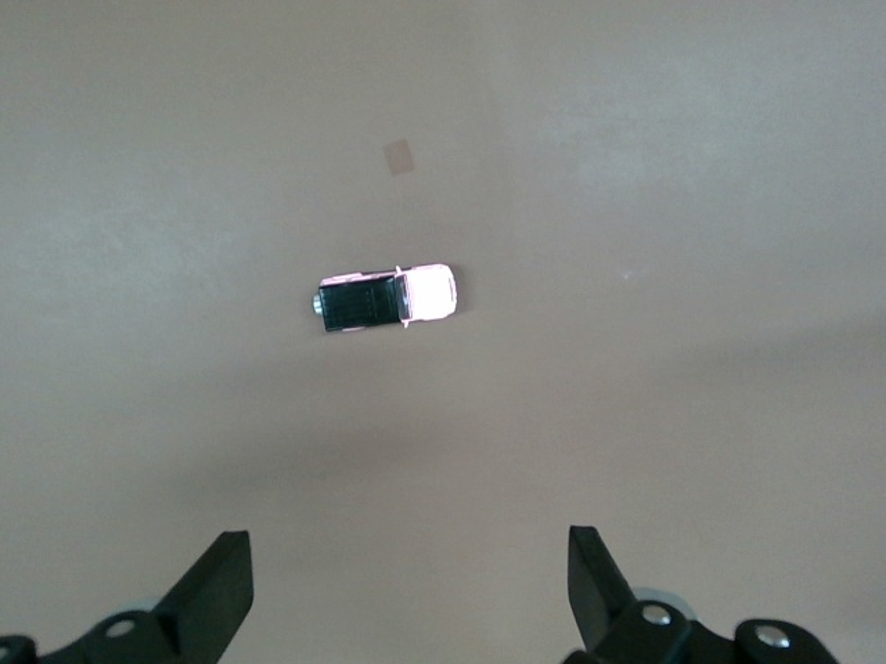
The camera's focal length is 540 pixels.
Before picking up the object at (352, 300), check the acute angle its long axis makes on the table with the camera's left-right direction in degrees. 6
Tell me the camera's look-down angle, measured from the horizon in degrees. 80
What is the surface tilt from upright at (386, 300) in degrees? 88
